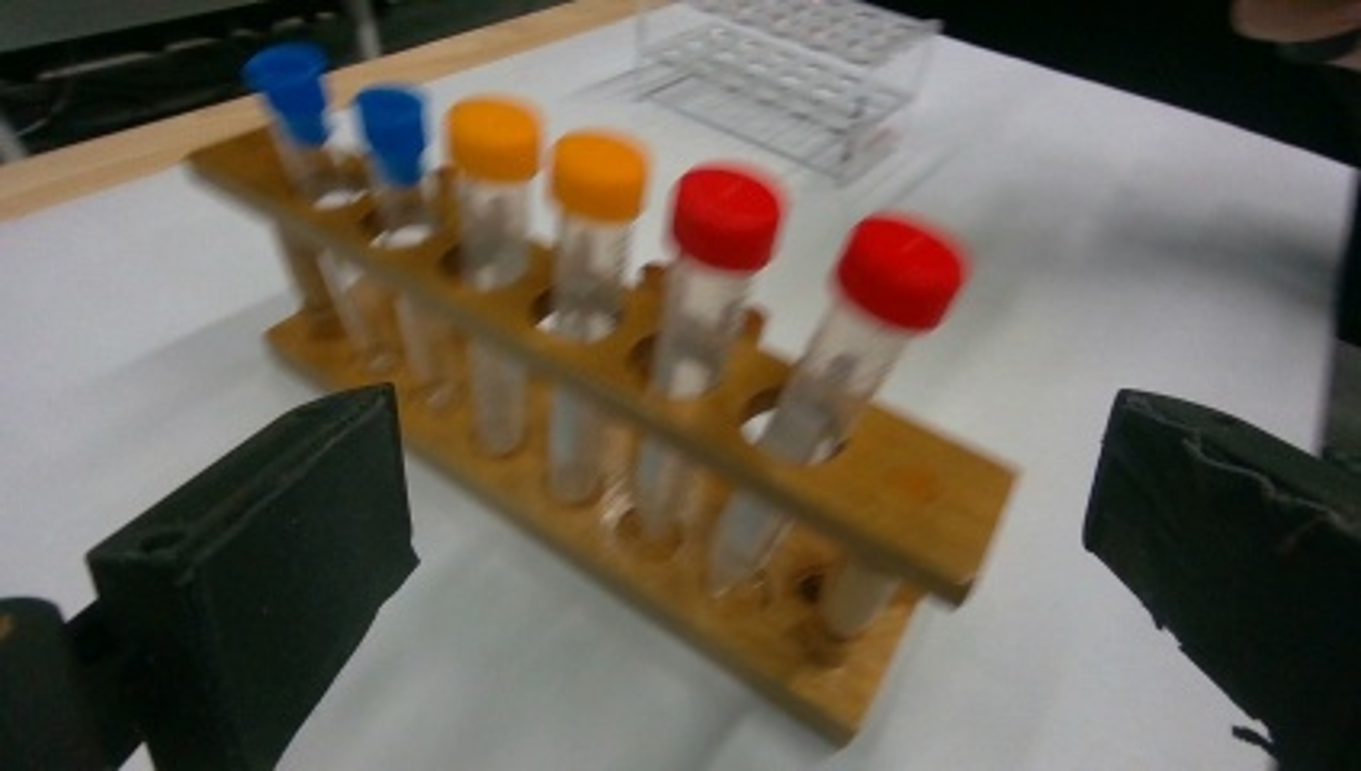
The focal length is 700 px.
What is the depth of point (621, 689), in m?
0.191
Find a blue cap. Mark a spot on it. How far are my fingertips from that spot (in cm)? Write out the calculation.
Where the fingertips would meet: pixel (740, 433), depth ≈ 11.4 cm
Blue cap: pixel (390, 104), depth ≈ 16.1 cm
Ahead = object depth - fingertip depth = 16.1 - 11.4 = 4.7 cm
Right of the fingertips ≈ -7.7 cm
Down from the fingertips ≈ -7.3 cm
Straight-line distance = √(ahead² + right² + down²) = √(4.7² + (-7.7)² + (-7.3)²) = 11.6 cm
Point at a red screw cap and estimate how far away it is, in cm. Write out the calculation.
Position in the image: (900, 271)
Opposite edges: (874, 316), (924, 226)
Span in the image = √((924 - 874)² + (316 - 226)²) = 103 px
Real span ≈ 1.7 cm
Depth = focal length · real span / span in the image = 700 · 1.7 / 103 = 11.6 cm
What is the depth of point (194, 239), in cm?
31.4
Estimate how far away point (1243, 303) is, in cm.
34.7
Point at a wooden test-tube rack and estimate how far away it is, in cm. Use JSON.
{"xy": [893, 505], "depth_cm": 13.6}
